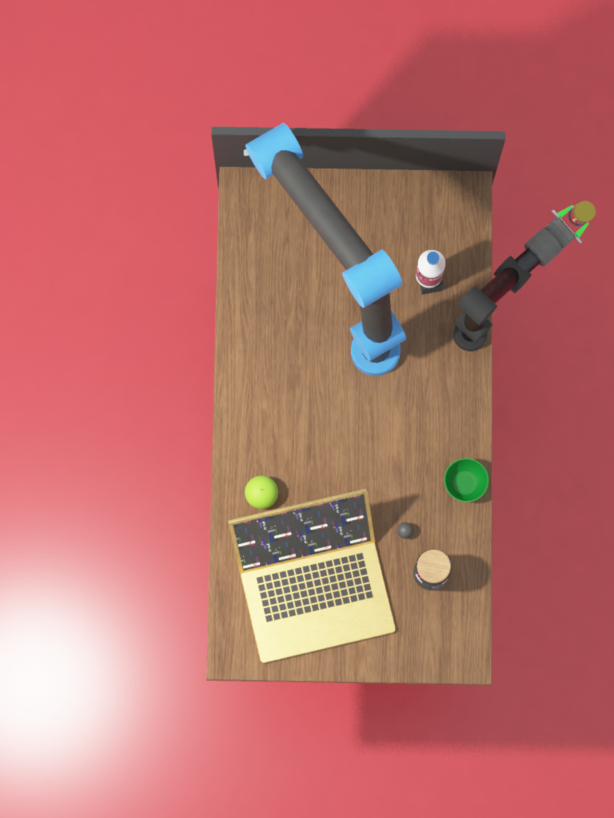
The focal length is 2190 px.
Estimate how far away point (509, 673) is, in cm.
611.6
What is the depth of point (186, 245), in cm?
635.7
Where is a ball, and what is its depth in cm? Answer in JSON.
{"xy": [404, 530], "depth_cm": 525.2}
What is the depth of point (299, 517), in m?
5.140
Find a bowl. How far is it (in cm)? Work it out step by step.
Location: (466, 480)
Edges: (444, 480), (488, 480)
Span in the image = 488 − 444 = 44 px
Actual span ≈ 10.6 cm
Depth = focal length × actual span / span in the image = 2190 × 10.6 / 44 = 527.6 cm
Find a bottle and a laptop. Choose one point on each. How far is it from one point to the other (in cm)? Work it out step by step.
Bottle: pixel (430, 268), depth ≈ 520.7 cm
Laptop: pixel (312, 576), depth ≈ 525.8 cm
Gap in the image plane ≈ 78.9 cm
Depth gap = 525.8 − 520.7 = 5.1 cm
Distance = √(gap in the image plane² + depth gap²) = √(78.9² + 5.1²) = 79.1 cm
